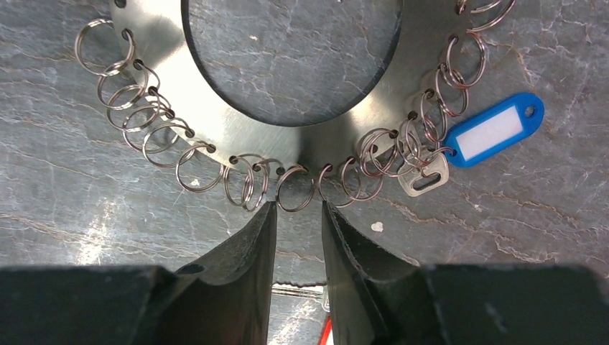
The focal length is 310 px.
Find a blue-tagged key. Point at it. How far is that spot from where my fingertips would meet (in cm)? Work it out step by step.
Where the fingertips would meet: at (298, 209), depth: about 14.9 cm
Blue-tagged key: at (485, 134), depth: about 14.6 cm
Ahead = object depth - fingertip depth = 14.6 - 14.9 = -0.3 cm
Right of the fingertips: about 8.8 cm
Down from the fingertips: about -3.6 cm
Straight-line distance = sqrt(ahead^2 + right^2 + down^2) = sqrt((-0.3)^2 + 8.8^2 + (-3.6)^2) = 9.5 cm
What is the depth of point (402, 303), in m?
0.042
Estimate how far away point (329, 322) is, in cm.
19.4
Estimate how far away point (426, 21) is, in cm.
12.6
